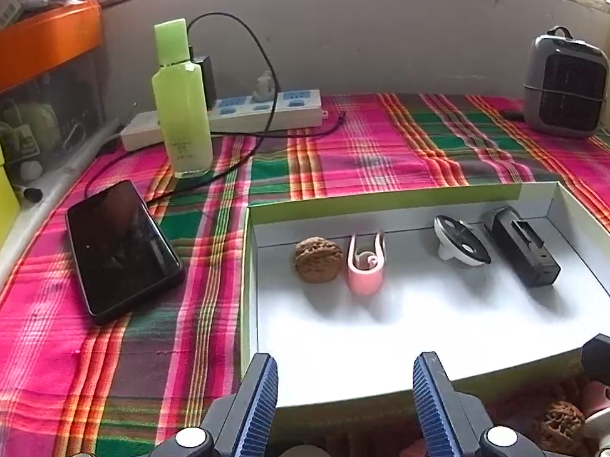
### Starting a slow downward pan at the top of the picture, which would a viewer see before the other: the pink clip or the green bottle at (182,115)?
the green bottle

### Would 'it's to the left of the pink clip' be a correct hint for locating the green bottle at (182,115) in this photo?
yes

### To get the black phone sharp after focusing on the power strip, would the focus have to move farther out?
no

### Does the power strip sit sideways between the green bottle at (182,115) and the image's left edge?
no

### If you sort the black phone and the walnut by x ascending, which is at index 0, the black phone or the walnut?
the black phone

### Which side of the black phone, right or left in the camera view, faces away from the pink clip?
left

